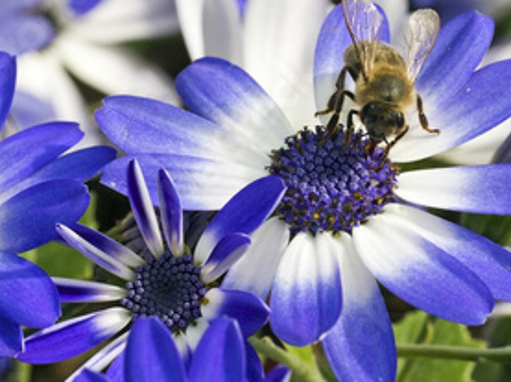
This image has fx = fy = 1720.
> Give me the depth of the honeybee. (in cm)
16.8cm
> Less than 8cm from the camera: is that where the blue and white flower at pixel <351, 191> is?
no
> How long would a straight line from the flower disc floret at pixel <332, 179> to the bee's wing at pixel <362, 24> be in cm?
1.8cm
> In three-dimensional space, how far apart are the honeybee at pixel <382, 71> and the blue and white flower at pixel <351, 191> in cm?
1.4cm
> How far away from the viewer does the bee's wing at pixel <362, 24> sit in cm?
17.0cm
